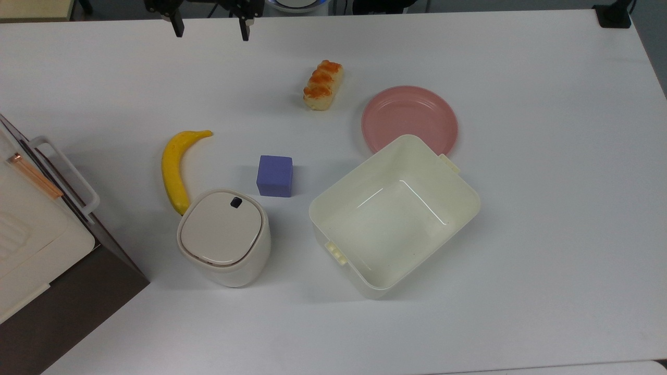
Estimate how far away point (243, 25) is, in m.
0.622
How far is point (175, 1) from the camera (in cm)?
58.5
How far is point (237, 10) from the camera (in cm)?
59.9
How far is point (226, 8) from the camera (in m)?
0.591
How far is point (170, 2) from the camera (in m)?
0.587
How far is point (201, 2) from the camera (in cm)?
59.2
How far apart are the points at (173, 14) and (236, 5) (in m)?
0.092
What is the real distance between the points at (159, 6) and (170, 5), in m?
0.020
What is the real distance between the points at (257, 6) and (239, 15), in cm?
2.9
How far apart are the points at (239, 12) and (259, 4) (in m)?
0.028
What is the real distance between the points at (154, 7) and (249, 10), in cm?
12.2
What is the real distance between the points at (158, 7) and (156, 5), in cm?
0.3
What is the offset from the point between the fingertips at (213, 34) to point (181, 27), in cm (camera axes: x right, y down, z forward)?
-4.3, -0.6, -0.7
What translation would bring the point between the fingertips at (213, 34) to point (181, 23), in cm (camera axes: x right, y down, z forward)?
-4.3, -1.2, -0.7
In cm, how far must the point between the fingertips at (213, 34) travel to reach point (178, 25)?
4.6
